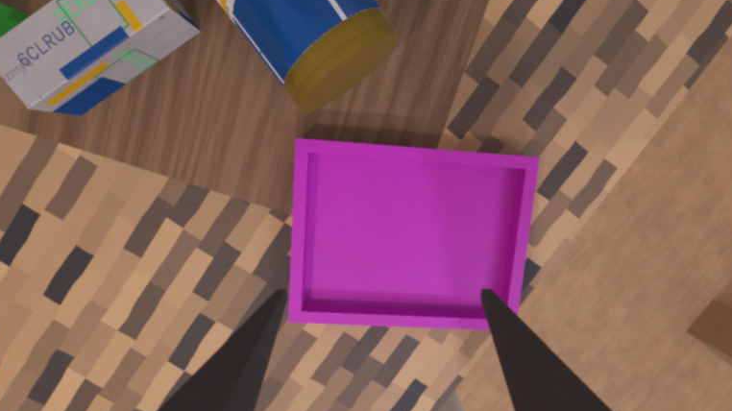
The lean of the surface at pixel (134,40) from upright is 1 deg.
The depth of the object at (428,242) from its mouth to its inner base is 1.2 centimetres.
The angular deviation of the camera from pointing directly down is 9 deg.
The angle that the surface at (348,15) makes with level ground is 21 deg.
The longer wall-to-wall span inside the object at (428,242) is 14.3 centimetres.
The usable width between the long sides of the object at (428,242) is 10.7 centimetres.
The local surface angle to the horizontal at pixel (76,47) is 0 deg.
